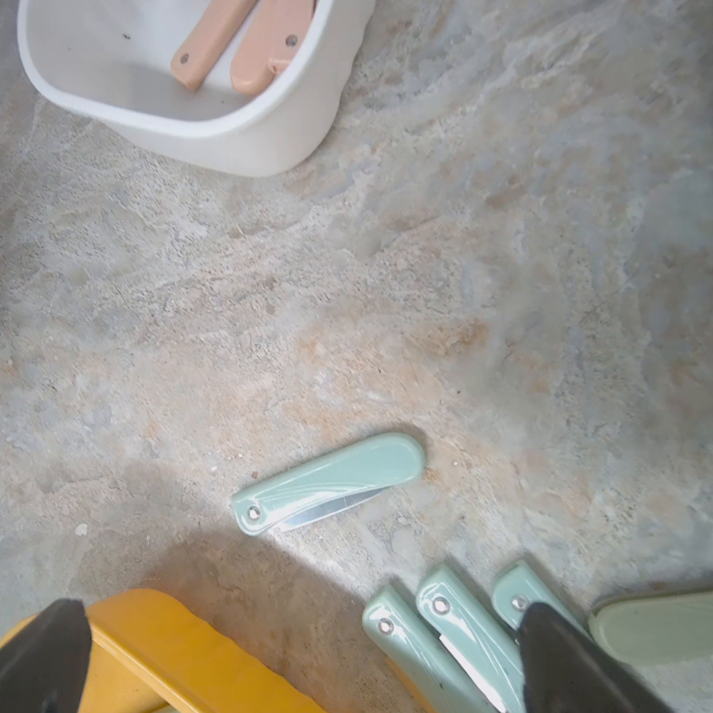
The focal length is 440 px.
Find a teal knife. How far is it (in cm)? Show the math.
Location: (354, 473)
Edge pixels: (237, 521), (421, 448)
Size in the image = sqrt((421 - 237)^2 + (521 - 448)^2) = 198 px
Real size ≈ 10.0 cm
Distance = focal length * real size / size in the image = 440 * 10.0 / 198 = 22.2 cm
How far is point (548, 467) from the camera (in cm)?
19.4
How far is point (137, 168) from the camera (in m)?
0.28
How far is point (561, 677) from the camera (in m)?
0.08
